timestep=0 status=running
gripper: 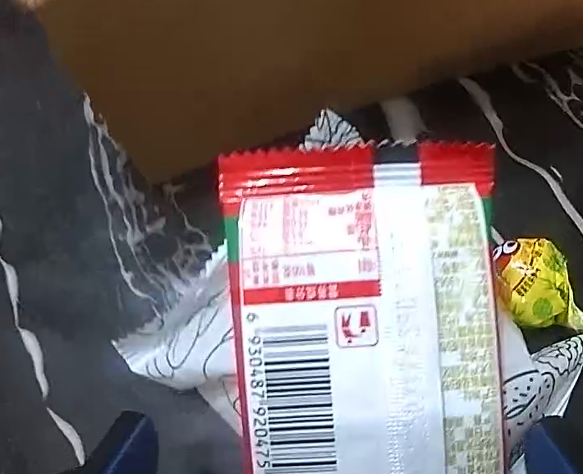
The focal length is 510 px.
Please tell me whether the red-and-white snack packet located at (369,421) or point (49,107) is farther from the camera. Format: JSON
{"value": "point (49,107)"}

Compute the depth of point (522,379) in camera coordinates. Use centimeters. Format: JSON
{"value_cm": 10.0}

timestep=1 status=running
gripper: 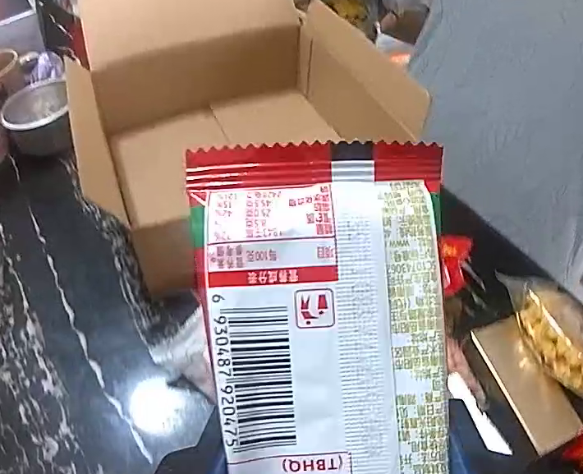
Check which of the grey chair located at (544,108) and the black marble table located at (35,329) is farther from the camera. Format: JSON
{"value": "grey chair"}

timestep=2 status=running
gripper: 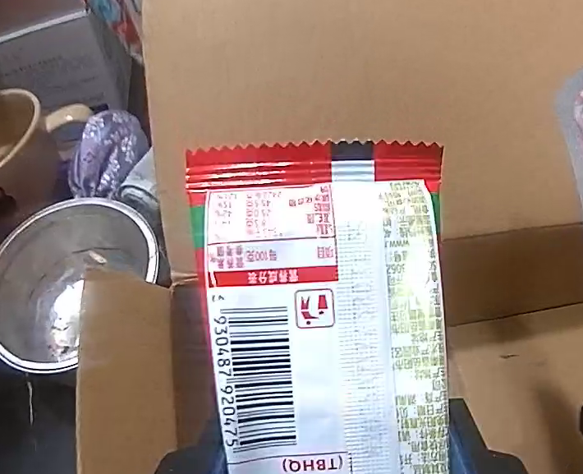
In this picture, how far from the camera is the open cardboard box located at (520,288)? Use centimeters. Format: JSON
{"value_cm": 22.3}

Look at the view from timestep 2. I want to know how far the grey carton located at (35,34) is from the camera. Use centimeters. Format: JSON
{"value_cm": 27.2}

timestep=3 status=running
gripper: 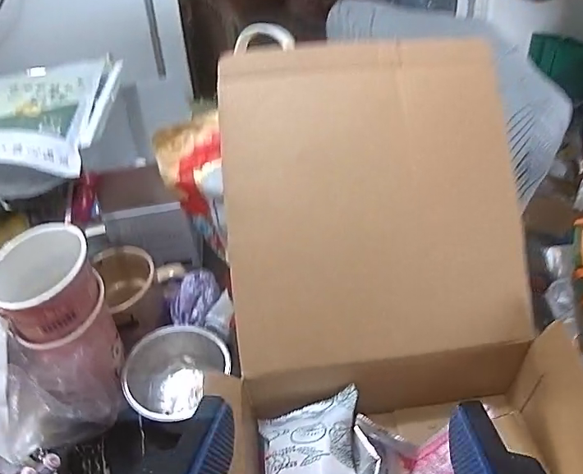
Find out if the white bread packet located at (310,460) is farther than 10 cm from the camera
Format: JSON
{"value": true}

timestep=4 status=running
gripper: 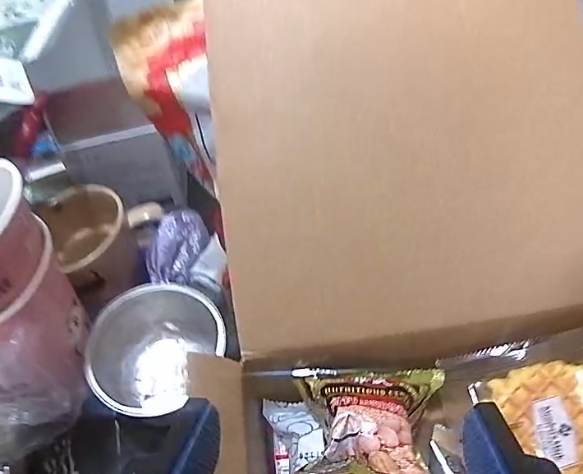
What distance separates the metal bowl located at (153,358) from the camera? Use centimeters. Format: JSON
{"value_cm": 34.7}

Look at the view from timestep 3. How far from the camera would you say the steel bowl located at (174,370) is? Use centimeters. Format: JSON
{"value_cm": 45.5}

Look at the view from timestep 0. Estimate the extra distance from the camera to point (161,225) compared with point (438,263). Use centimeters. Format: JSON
{"value_cm": 7.2}

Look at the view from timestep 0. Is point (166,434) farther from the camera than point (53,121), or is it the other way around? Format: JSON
{"value": "point (53,121)"}

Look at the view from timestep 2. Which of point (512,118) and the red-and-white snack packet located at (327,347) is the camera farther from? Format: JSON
{"value": "point (512,118)"}

